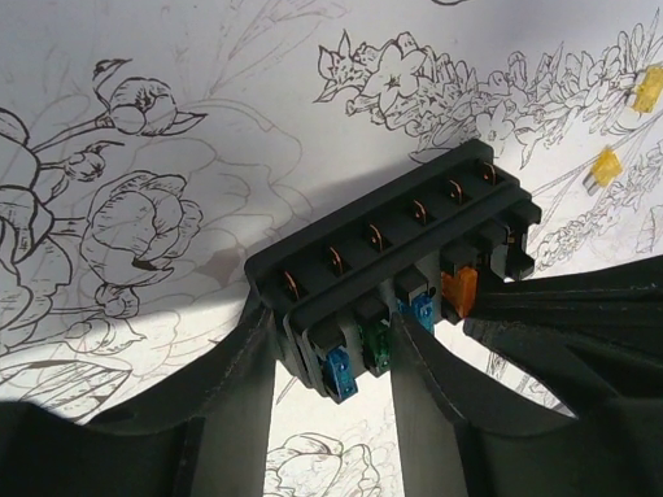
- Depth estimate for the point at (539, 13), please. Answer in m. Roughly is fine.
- 0.16 m
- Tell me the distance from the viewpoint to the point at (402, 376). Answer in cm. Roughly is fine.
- 12 cm
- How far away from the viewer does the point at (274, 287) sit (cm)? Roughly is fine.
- 15 cm
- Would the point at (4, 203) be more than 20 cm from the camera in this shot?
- No
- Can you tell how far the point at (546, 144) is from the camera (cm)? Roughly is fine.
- 20 cm
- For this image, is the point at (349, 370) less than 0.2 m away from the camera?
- Yes
